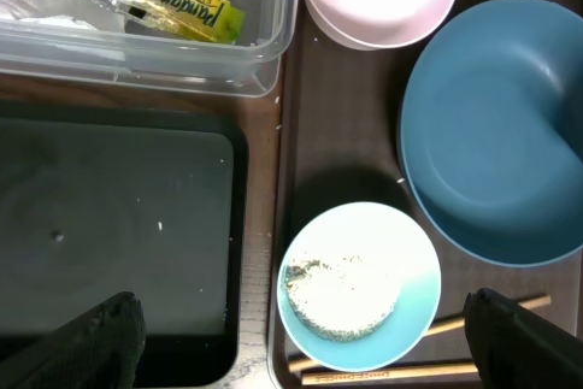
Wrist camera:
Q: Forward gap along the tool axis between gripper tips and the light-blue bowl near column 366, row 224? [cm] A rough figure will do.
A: The forward distance from the fingertips along the approach axis to the light-blue bowl near column 366, row 224 is 19 cm.
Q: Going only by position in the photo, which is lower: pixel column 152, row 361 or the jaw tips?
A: In the photo, pixel column 152, row 361 appears lower than the jaw tips.
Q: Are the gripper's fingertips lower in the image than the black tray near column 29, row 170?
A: Yes.
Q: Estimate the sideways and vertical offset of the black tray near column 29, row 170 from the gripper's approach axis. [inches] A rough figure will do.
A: To line the gripper up with the black tray near column 29, row 170 in its own frame, it should move 8 in left and 2 in down.
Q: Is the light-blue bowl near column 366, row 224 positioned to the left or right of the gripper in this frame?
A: Measured against the claw, the light-blue bowl near column 366, row 224 lies right.
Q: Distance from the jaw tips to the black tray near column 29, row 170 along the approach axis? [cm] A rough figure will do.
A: The along-axis distance from the fingertips to the black tray near column 29, row 170 works out to 18 cm.
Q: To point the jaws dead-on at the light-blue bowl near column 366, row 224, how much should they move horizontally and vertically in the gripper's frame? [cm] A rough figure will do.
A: To line the gripper up with the light-blue bowl near column 366, row 224 in its own frame, it should move 5 cm right and 10 cm down.
